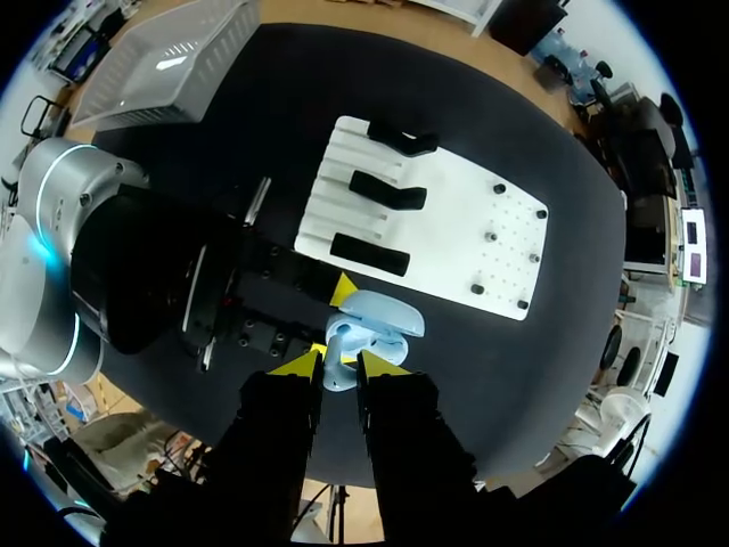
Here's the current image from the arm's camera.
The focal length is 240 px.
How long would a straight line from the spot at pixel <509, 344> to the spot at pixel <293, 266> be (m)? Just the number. 0.294
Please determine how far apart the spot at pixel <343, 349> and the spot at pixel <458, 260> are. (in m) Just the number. 0.171
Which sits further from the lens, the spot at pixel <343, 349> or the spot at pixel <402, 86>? spot at pixel <402, 86>
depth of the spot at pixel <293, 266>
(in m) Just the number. 0.133
